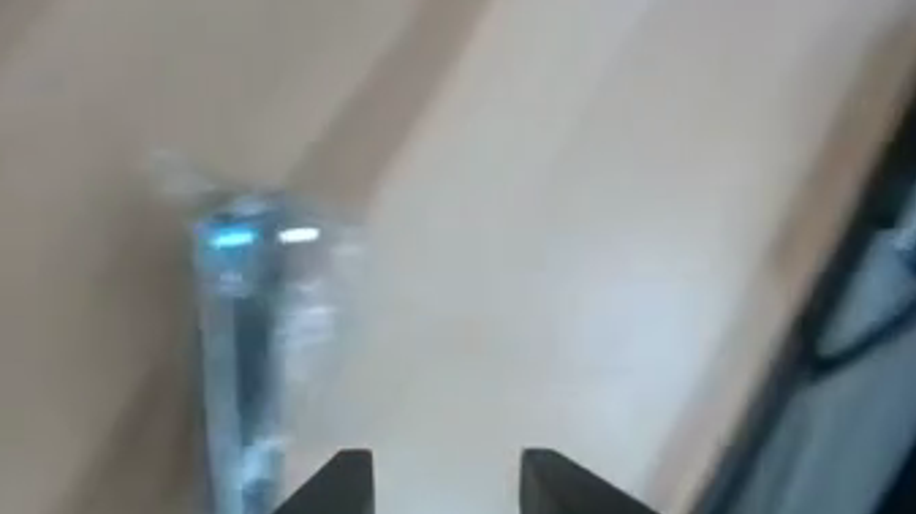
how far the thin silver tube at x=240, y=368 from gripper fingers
Looks like 5.1 cm.

